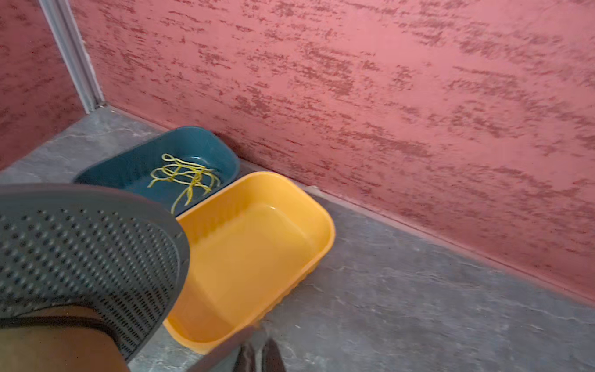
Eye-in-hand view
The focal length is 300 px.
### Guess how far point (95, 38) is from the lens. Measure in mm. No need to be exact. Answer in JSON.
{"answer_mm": 556}

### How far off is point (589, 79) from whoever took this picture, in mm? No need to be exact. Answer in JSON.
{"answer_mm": 331}

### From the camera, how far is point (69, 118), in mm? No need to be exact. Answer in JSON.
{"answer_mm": 629}

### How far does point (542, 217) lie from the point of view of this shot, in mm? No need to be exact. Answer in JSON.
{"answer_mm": 435}

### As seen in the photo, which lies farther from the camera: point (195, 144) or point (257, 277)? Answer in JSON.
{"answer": "point (195, 144)"}

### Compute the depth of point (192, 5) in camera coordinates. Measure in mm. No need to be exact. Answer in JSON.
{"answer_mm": 430}

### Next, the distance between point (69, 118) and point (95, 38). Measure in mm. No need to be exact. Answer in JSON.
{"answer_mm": 196}

